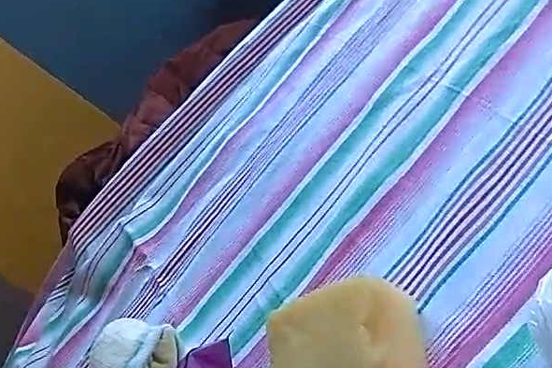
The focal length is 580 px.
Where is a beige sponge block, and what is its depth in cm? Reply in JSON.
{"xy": [347, 355], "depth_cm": 22.1}
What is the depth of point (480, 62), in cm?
29.1
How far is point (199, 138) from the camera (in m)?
0.491
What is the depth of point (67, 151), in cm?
95.7
